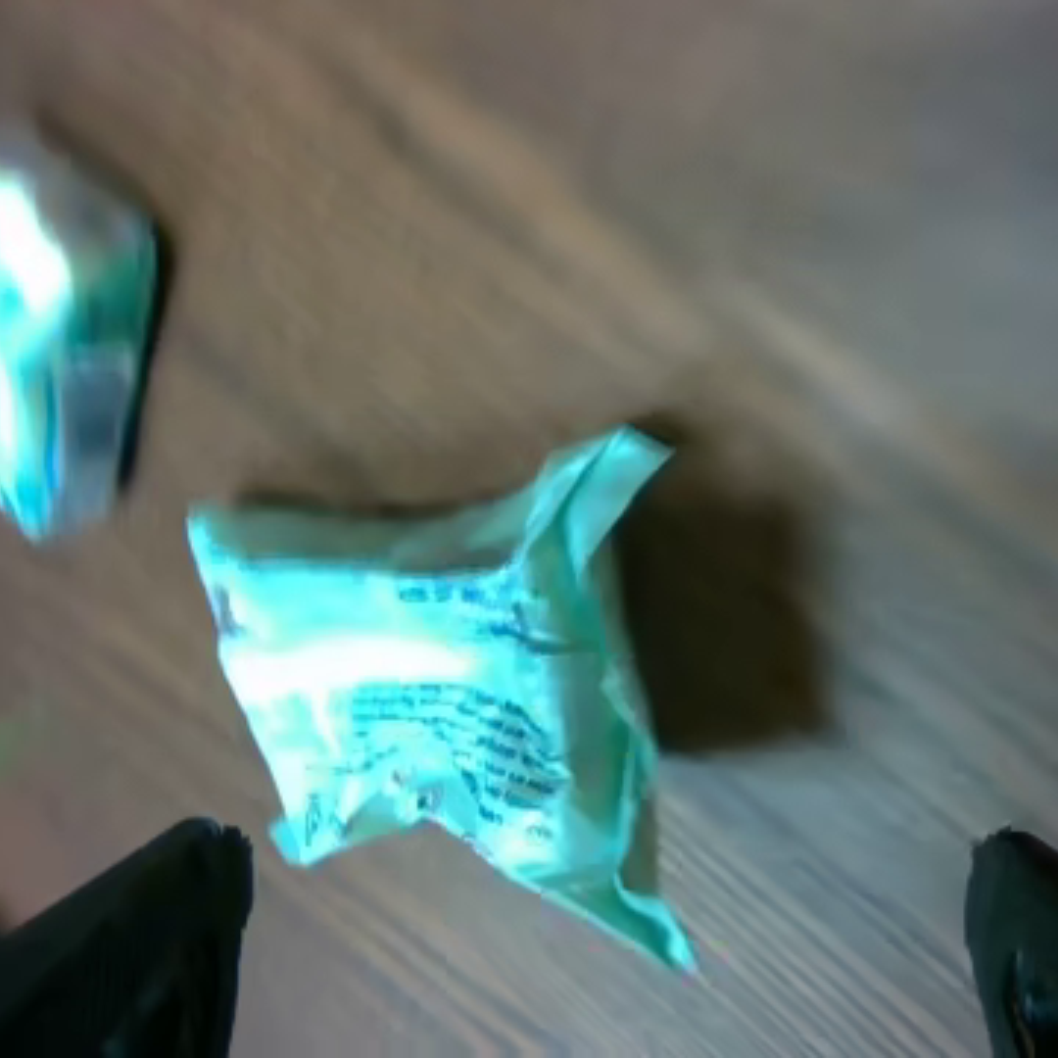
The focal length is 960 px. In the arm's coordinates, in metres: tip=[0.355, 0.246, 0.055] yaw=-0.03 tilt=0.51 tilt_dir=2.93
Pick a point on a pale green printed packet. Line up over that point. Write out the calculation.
Pale green printed packet: pixel (421, 642)
Going straight down, the gripper lands at: (826, 630)
Offset right in the picture ≈ -0.051 m
Offset up in the picture ≈ 0.000 m
Picture right, in the arm's axes = (cos(yaw), sin(yaw)) = (cos(-0.03), sin(-0.03)) = (1.000, -0.030)
Picture up, in the arm's axes = (-sin(yaw), cos(yaw)) = (0.030, 1.000)
Move = offset right · picture right + offset up · picture up = -0.051 · (1.000, -0.030) + 0.000 · (0.030, 1.000) = (-0.051, 0.002) m
Target = tip + move = (0.355, 0.246) + (-0.051, 0.002) = (0.304, 0.248) m
Length of the move = √((-0.051)² + 0.002²) = 0.051 m
Already lined up (within 0.02 m)? 0.051 ≥ 0.02, so no
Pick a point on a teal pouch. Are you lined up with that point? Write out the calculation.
Teal pouch: pixel (24, 248)
Going straight down, the gripper lands at: (826, 630)
Offset right in the picture ≈ -0.150 m
Offset up in the picture ≈ 0.054 m
Picture right, in the arm's axes = (cos(yaw), sin(yaw)) = (cos(-0.03), sin(-0.03)) = (1.000, -0.030)
Picture up, in the arm's axes = (-sin(yaw), cos(yaw)) = (0.030, 1.000)
Move = offset right · picture right + offset up · picture up = -0.150 · (1.000, -0.030) + 0.054 · (0.030, 1.000) = (-0.148, 0.058) m
Target = tip + move = (0.355, 0.246) + (-0.148, 0.058) = (0.207, 0.304) m
Length of the move = √((-0.148)² + 0.058²) = 0.159 m
Lined up (within 0.02 m)? 0.159 ≥ 0.02, so no
